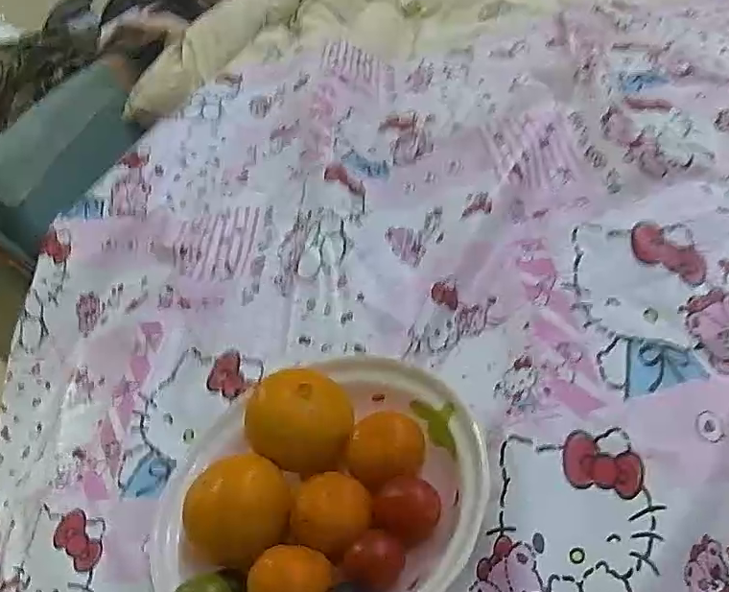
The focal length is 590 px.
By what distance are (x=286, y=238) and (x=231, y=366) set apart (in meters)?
0.144

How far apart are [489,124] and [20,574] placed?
1.715 feet

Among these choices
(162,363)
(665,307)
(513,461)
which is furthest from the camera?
(162,363)

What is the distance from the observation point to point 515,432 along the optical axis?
0.957ft

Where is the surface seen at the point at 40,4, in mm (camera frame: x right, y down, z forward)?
(-808, -847, 1292)

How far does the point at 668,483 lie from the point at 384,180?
0.376 meters

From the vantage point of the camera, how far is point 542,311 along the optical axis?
1.128 ft

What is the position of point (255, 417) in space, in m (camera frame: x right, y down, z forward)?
(-0.060, 0.067, 0.320)

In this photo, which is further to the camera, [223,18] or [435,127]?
[223,18]

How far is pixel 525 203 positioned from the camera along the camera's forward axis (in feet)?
1.444

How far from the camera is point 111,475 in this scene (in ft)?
1.195

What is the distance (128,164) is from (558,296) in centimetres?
48.8

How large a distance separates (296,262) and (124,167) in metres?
0.277

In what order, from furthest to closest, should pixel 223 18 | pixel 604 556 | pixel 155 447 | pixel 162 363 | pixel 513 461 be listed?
pixel 223 18, pixel 162 363, pixel 155 447, pixel 513 461, pixel 604 556

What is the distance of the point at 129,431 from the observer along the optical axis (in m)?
0.389

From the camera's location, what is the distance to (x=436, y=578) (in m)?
0.242

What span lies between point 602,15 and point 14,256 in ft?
2.364

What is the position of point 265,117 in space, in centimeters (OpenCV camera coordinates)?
(-11.4, -22.3, 70.0)

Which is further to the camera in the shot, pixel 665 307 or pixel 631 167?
pixel 631 167

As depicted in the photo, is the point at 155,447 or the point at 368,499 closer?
the point at 368,499

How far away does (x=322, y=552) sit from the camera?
271mm

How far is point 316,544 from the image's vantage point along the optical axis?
27.3 centimetres

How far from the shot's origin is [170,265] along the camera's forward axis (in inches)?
21.28
